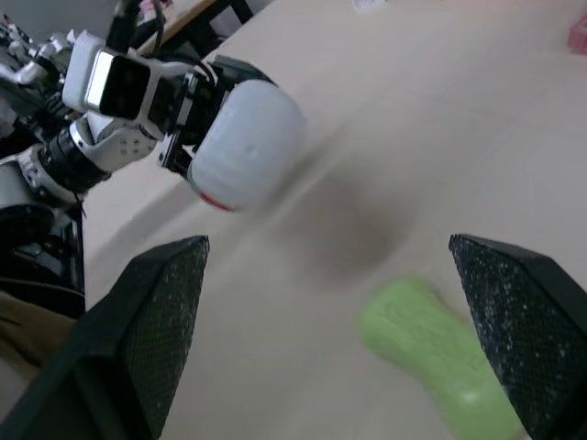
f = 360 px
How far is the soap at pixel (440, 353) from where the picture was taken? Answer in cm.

Roughly 16.1cm from the viewpoint.

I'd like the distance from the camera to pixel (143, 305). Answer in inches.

Maybe 2.5in.

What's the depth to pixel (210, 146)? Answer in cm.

17.1cm, roughly.

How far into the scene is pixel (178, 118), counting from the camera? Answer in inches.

Close to 9.3in.

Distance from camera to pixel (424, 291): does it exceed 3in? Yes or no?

Yes

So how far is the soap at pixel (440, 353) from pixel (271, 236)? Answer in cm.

It comes to 17.5cm.

